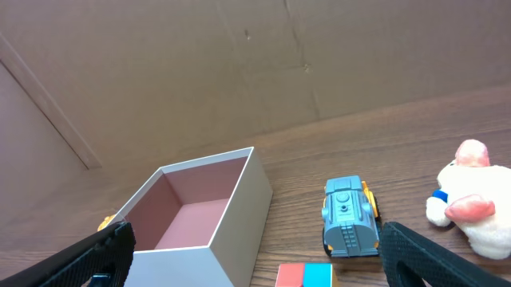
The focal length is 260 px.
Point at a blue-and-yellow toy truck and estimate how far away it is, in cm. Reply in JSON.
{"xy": [350, 217], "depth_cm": 24.3}
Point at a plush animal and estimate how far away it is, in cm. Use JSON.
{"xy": [471, 202], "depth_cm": 21.9}
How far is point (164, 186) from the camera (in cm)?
46.5
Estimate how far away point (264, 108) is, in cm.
64.4
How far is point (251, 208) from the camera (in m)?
0.342
